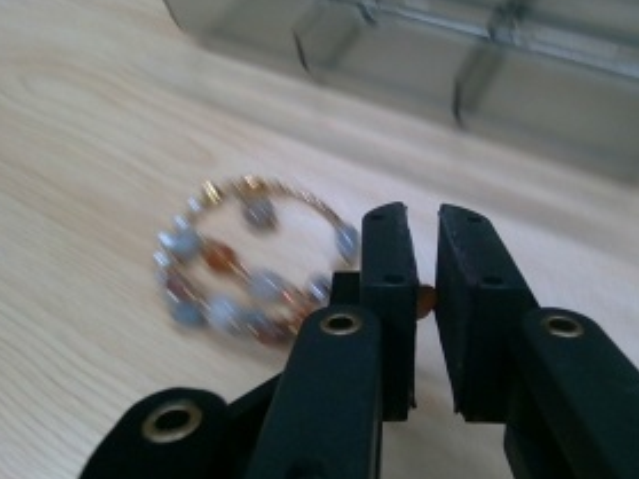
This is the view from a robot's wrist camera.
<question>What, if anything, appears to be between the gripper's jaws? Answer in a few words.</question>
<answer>A small orange-brown bead</answer>
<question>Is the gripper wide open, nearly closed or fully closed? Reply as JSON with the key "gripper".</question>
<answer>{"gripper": "nearly closed"}</answer>
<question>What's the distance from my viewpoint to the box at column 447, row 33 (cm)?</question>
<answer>19.4 cm</answer>
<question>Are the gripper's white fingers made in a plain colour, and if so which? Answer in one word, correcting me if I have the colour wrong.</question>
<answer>Black</answer>
